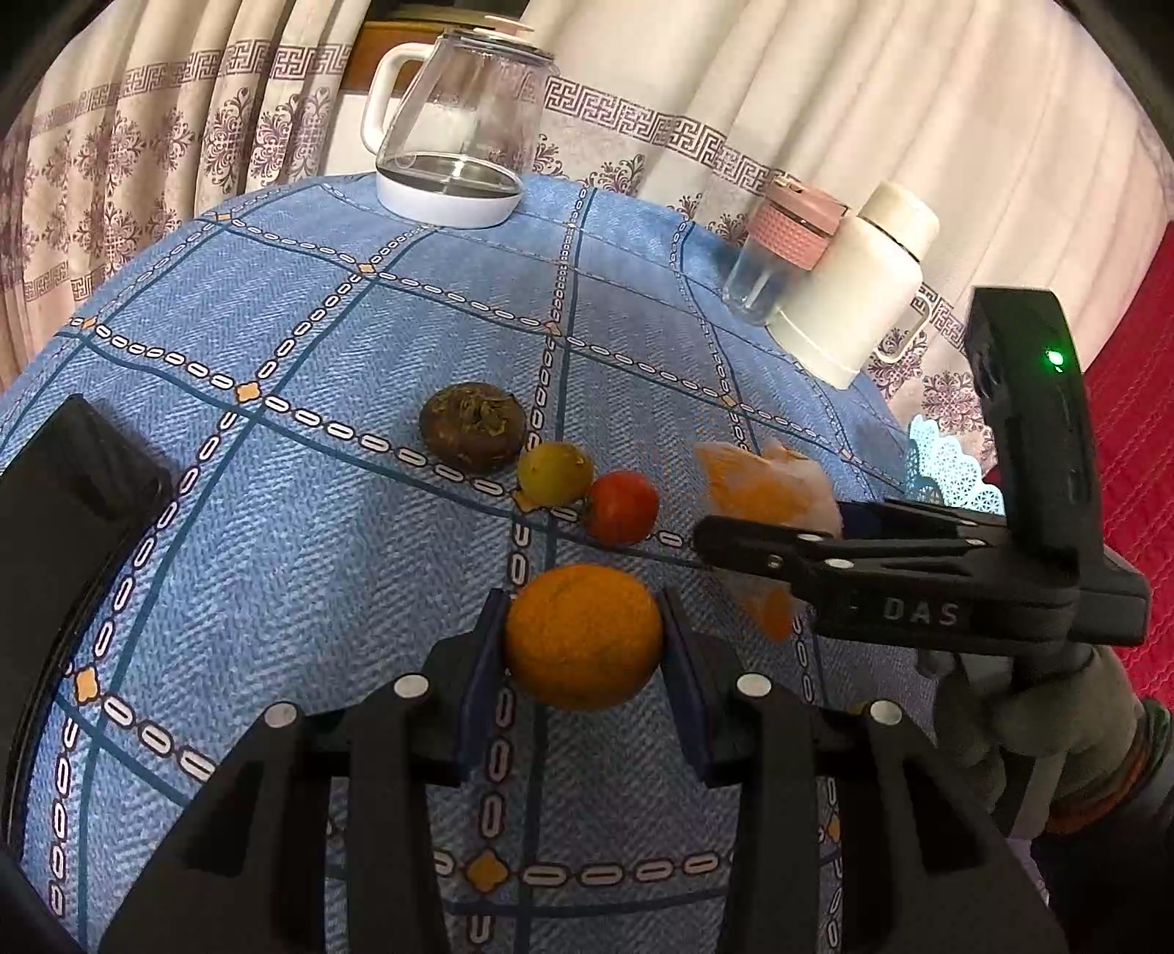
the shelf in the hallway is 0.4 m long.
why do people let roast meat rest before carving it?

resting helps the meat hold on to its juices when it's cut.

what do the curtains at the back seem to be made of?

some kind of woven fabric

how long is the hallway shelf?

the hallway shelf is 0.4 m long.

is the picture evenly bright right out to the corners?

no, the top corners go dark, like the edge of a wide lens.

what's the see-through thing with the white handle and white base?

it looks like a glass kettle or jug.

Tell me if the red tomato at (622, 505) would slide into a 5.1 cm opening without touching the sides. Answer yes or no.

yes

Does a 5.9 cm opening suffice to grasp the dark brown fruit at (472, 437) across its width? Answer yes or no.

yes

